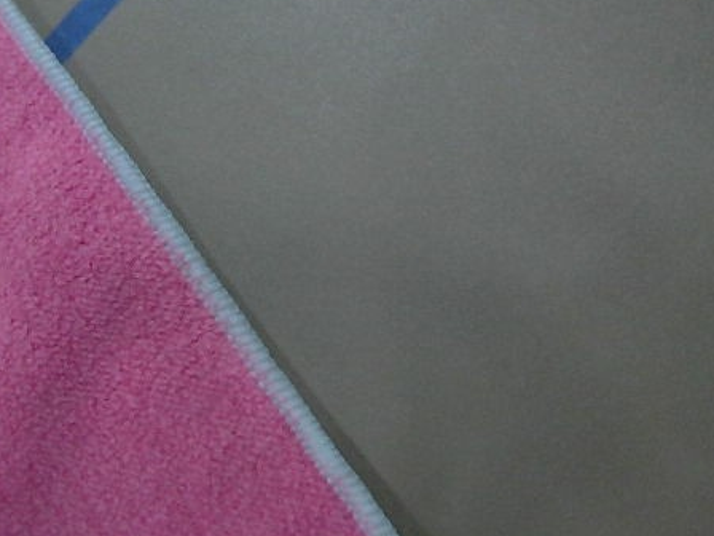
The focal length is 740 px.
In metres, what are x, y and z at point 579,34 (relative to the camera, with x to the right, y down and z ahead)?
(0.051, -0.054, 0.169)

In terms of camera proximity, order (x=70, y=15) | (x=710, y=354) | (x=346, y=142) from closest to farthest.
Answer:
(x=710, y=354) < (x=346, y=142) < (x=70, y=15)

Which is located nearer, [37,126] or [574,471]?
[574,471]

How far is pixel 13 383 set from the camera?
0.628 feet

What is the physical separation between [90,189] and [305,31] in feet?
0.230

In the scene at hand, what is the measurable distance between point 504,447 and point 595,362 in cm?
2.7

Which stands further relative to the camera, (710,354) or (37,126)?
(37,126)

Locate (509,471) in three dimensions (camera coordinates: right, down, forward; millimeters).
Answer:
(34, 45, 164)

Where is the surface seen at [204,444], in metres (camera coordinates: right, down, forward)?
(-0.037, 0.043, 0.179)

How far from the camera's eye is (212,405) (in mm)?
179

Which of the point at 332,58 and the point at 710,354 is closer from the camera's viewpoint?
the point at 710,354

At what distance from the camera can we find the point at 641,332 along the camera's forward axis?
0.160m

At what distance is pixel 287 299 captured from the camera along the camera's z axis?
0.594ft

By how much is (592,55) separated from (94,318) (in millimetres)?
137

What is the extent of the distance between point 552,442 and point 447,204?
5.8cm

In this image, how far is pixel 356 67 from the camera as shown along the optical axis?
182mm

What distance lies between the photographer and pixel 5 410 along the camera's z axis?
0.628 feet

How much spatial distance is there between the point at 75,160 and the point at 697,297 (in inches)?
6.17

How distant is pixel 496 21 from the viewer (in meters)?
0.175

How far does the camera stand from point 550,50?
17.1 cm

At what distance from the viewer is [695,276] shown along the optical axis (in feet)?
0.520

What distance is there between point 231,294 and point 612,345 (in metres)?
0.091

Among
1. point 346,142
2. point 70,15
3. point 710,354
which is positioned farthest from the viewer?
point 70,15
